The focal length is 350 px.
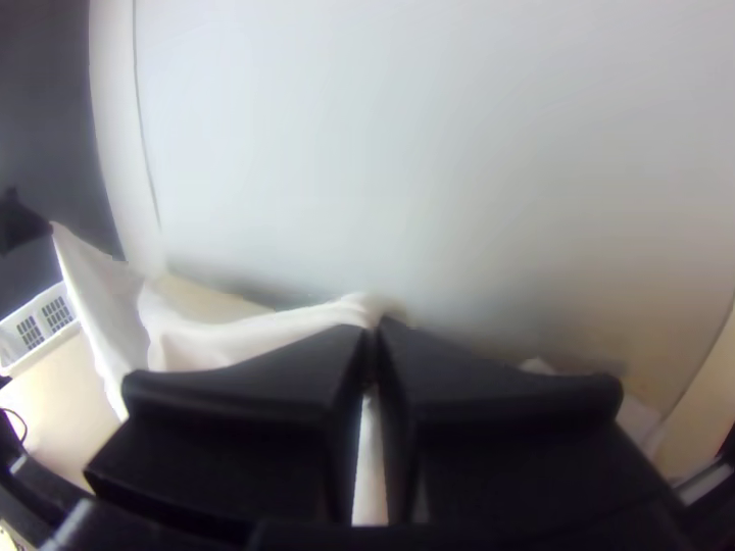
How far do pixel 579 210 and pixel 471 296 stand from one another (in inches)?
11.90

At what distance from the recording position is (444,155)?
63.9 centimetres

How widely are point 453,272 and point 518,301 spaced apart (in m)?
0.158

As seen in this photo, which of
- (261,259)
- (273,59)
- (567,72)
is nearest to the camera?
(567,72)

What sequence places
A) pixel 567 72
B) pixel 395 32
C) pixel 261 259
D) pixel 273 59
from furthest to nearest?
pixel 261 259
pixel 273 59
pixel 395 32
pixel 567 72

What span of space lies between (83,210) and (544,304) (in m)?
2.019

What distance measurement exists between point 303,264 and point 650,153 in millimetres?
862

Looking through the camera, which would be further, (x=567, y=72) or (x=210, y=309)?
(x=210, y=309)

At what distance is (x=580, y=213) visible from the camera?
573 mm

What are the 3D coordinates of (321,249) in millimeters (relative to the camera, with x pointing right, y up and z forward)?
(-118, 65, 887)

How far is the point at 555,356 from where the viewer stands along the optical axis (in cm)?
73.5

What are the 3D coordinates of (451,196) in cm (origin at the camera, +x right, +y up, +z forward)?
(16.8, 15.6, 67.3)

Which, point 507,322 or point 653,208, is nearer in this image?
point 653,208

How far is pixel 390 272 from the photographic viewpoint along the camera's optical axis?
823 millimetres

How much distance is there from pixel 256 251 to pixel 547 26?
937 millimetres

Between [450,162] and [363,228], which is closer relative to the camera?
[450,162]

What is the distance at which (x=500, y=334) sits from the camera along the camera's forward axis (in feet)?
2.522

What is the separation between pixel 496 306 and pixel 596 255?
0.816 feet

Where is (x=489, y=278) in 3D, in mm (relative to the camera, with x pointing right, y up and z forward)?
(259, -9, 718)

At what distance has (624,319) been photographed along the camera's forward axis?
0.622 m

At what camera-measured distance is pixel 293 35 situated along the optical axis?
0.647 meters

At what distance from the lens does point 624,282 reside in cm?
58.8

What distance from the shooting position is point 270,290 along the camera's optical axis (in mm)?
1054
